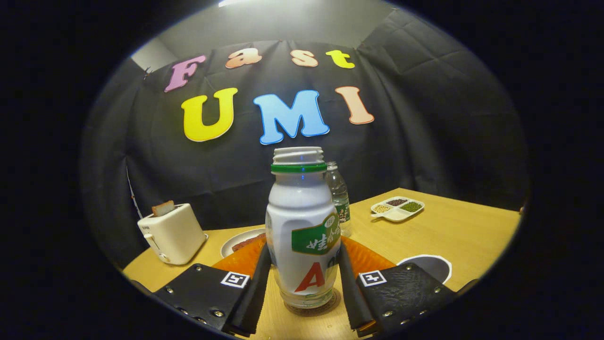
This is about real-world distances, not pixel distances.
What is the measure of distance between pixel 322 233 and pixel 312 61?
1107 millimetres

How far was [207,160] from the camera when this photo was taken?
1.892ft

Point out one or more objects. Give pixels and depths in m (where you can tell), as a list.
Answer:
- white juice bottle [302,231]: 0.090 m
- clear water bottle [339,196]
- wooden table [462,236]
- orange plate [236,264]: 0.081 m
- cream toaster [172,233]
- small brown round coaster [315,307]

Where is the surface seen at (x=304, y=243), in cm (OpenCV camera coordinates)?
(-0.1, 4.9, 9.0)

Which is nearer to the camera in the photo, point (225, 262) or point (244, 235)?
point (225, 262)

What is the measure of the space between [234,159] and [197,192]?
244mm

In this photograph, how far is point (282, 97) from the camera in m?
0.681

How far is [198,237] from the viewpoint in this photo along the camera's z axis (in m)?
0.333

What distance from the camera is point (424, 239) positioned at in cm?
23.7

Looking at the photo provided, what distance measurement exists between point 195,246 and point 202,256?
4.1 centimetres

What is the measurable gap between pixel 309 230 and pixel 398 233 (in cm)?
32.2

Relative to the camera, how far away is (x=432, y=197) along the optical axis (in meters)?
0.428

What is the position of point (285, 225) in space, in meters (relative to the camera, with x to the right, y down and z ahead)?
(-0.013, 0.035, 0.091)

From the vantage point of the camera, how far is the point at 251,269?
3.04 inches

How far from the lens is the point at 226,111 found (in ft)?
1.990

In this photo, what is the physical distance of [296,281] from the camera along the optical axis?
3.73 inches

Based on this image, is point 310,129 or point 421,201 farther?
point 310,129

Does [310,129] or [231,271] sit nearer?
[231,271]
